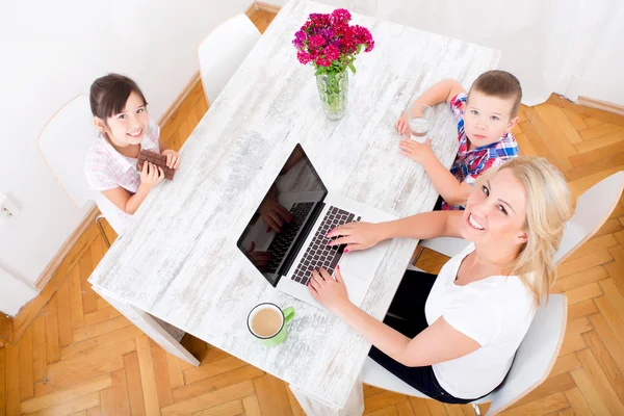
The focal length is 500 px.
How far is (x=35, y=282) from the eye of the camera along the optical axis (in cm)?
251

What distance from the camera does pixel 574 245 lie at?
1551 millimetres

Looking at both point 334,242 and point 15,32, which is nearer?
point 334,242

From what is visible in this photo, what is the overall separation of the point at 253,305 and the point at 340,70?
778 millimetres

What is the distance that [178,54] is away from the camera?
2.96 m

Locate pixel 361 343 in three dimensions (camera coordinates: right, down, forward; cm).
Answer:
(14, 38, 140)

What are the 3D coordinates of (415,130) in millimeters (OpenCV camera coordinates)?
(355, -266, 1705)

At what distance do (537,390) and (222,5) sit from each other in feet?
9.11

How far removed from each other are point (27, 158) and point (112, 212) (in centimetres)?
60

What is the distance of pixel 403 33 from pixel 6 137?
5.71 feet

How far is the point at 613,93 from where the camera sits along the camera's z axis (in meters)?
2.71

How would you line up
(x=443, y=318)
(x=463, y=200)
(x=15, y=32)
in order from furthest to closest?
(x=15, y=32) > (x=463, y=200) > (x=443, y=318)

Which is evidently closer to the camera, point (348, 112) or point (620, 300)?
point (348, 112)

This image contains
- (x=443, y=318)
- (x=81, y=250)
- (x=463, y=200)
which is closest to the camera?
(x=443, y=318)

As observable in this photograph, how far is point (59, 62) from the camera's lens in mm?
2279

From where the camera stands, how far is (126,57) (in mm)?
2613

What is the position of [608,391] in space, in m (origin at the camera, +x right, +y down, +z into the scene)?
(1.23, 0.76, 2.06)

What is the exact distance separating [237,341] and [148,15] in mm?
1982

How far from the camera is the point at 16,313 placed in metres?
2.48

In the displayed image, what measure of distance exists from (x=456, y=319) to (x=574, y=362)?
1211mm

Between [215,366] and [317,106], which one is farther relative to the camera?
[215,366]

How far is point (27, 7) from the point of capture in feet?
6.77

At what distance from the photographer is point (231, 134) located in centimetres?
181
